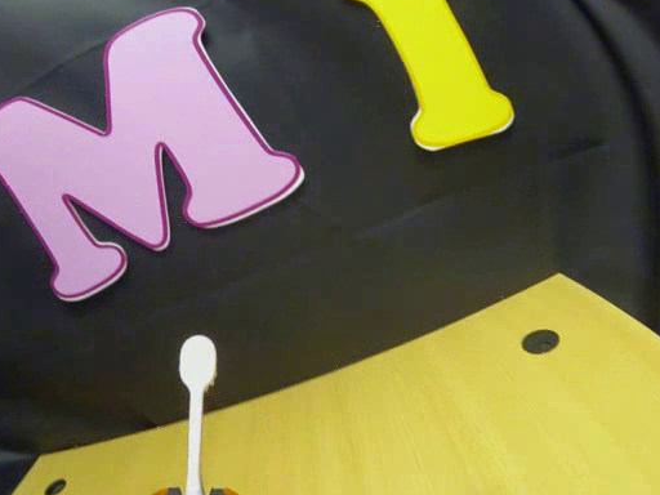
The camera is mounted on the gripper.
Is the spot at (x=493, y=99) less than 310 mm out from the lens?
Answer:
nope
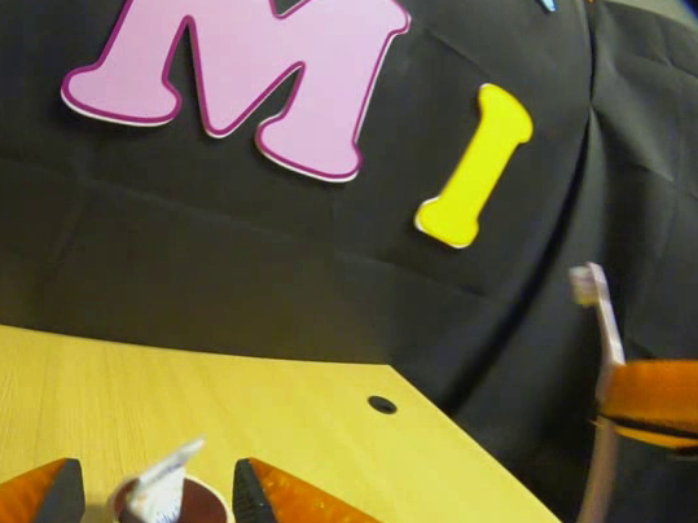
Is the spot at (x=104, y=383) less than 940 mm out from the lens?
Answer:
yep
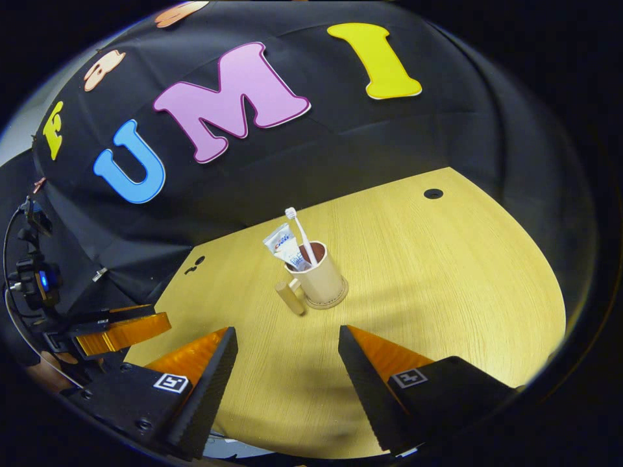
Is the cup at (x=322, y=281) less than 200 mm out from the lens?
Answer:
nope
